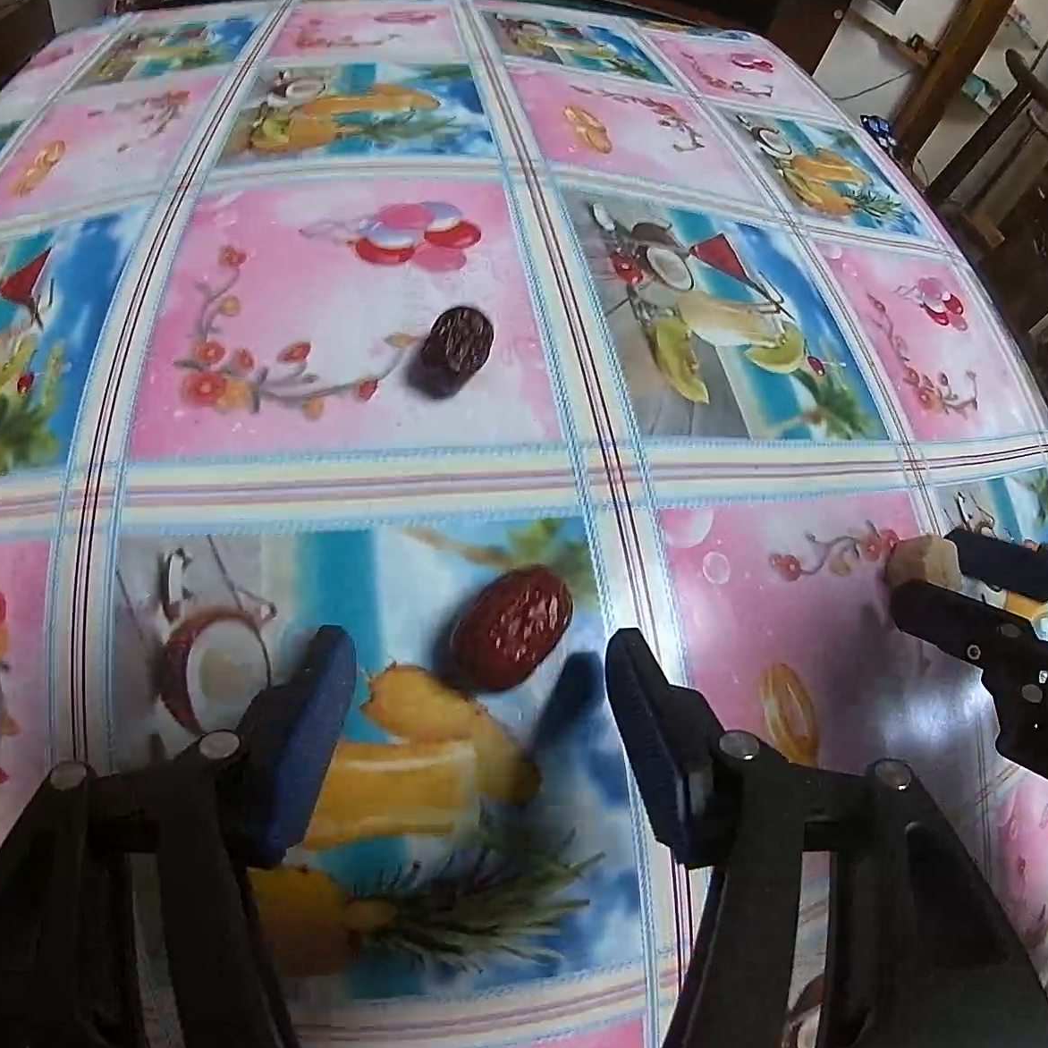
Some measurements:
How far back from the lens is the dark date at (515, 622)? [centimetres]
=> 11.5cm, roughly.
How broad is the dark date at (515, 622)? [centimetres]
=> I'd say 2.0cm.
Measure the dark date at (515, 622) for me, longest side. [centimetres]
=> I'd put the dark date at (515, 622) at 3.0cm.
